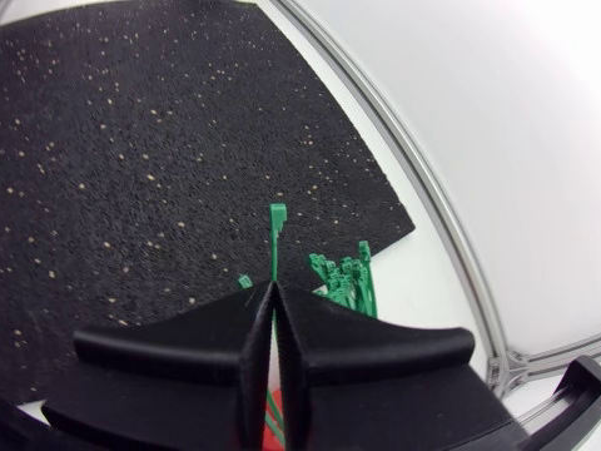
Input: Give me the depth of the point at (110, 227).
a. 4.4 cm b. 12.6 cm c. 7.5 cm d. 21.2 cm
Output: d
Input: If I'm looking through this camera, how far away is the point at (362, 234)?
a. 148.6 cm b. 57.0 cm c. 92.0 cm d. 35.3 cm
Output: d
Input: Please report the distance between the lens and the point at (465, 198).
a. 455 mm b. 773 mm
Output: a
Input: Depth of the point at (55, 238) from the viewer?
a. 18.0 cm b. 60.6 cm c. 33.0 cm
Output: a
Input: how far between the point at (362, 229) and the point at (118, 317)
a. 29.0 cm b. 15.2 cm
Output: a
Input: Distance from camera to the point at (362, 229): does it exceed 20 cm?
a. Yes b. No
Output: a
